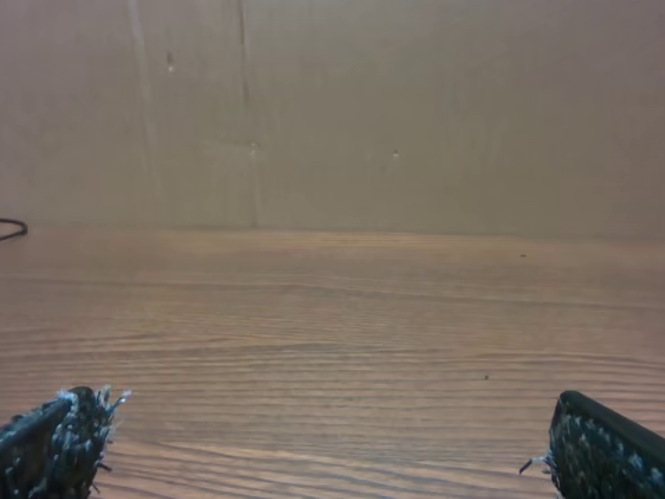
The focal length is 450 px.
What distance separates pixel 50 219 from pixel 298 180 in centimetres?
39.5

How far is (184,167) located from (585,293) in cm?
52.5

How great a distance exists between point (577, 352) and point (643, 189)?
31.0 centimetres

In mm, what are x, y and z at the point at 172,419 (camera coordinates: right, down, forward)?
(-118, 125, 330)

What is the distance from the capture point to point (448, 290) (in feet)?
1.596

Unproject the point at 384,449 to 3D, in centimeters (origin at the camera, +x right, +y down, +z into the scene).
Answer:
(3.5, 13.6, 30.3)

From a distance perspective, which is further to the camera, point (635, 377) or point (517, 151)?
point (517, 151)

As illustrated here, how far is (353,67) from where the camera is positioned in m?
0.551

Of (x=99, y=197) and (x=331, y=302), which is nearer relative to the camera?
(x=331, y=302)

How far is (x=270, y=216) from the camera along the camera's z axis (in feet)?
2.110

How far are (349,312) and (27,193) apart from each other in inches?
21.46

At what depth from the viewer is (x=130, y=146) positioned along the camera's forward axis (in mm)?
623

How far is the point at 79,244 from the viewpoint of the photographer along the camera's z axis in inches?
24.18

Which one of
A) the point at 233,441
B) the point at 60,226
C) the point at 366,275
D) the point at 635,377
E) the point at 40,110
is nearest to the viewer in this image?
the point at 233,441

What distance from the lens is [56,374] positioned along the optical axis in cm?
37.7

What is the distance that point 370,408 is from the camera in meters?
0.337

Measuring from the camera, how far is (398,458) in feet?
0.973

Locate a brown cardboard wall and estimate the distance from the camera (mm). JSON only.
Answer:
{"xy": [338, 112], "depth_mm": 575}
